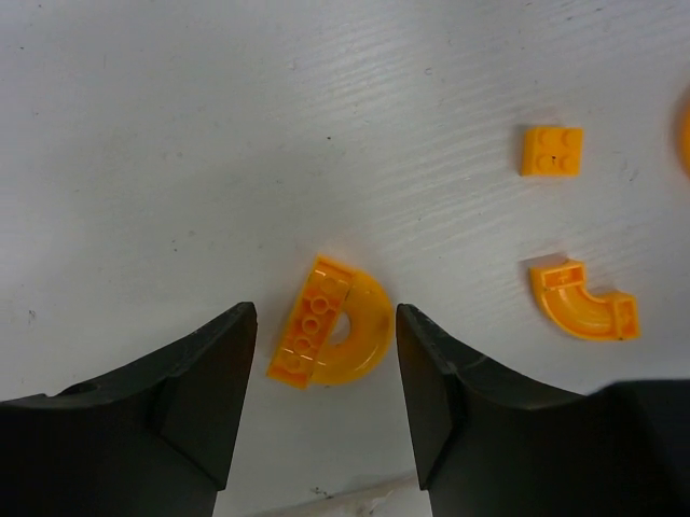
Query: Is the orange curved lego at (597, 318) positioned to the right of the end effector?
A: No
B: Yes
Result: B: Yes
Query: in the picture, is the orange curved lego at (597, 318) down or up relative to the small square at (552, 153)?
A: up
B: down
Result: B: down
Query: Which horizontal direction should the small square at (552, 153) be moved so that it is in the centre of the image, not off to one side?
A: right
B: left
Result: B: left
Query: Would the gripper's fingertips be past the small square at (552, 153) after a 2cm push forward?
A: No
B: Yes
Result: A: No
